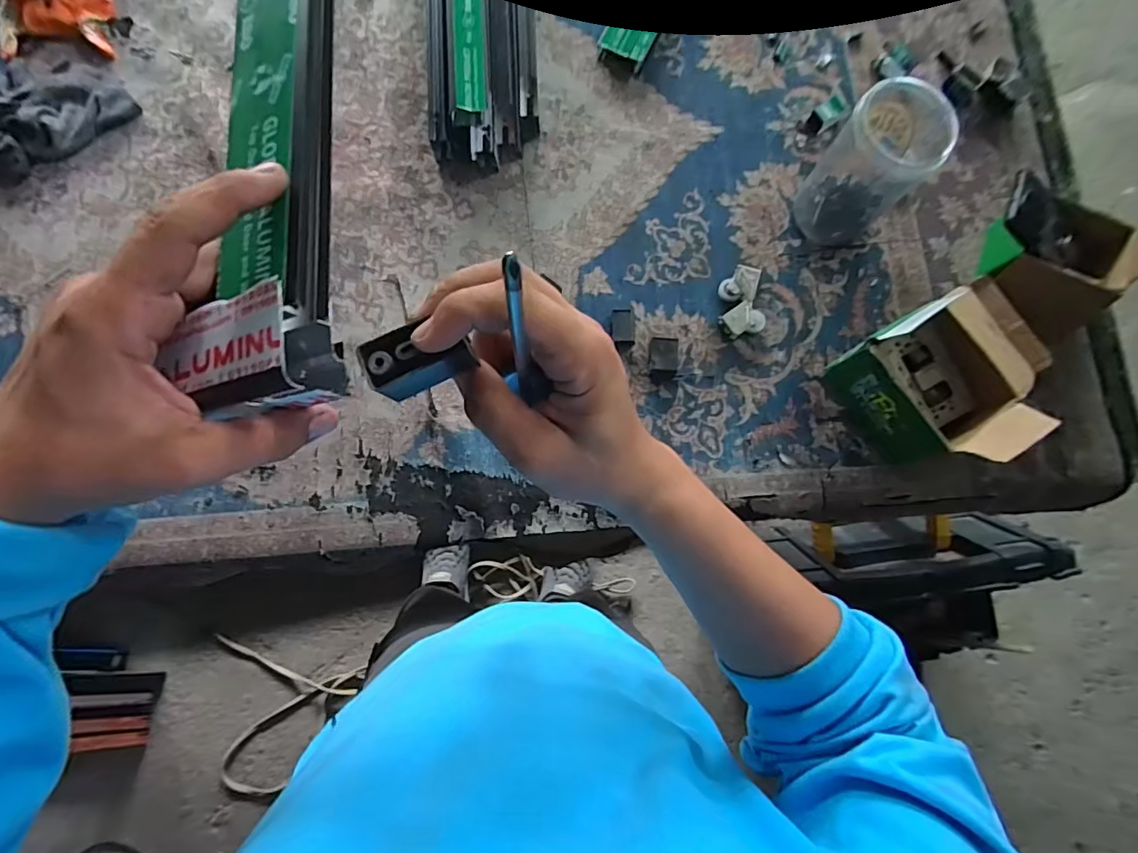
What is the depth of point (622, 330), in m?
0.619
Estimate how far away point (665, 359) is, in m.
0.609
